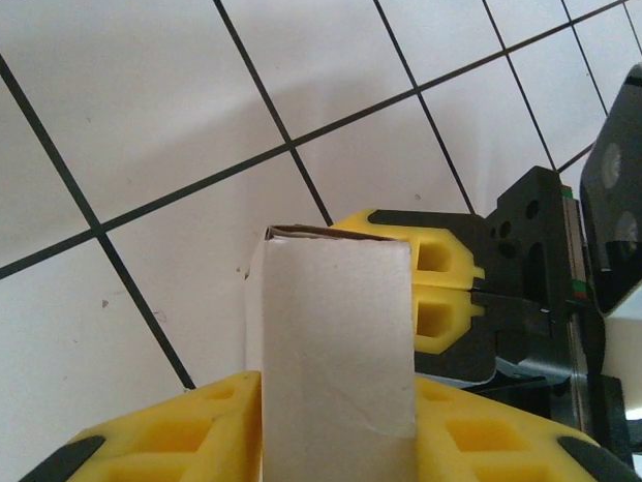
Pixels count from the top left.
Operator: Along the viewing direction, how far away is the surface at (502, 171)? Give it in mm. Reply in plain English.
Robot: 288 mm, roughly.
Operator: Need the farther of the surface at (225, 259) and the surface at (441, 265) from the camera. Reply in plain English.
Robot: The surface at (225, 259).
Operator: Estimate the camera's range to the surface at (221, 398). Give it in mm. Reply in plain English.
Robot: It's roughly 78 mm from the lens.
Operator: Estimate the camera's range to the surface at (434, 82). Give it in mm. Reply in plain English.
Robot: About 267 mm from the camera.
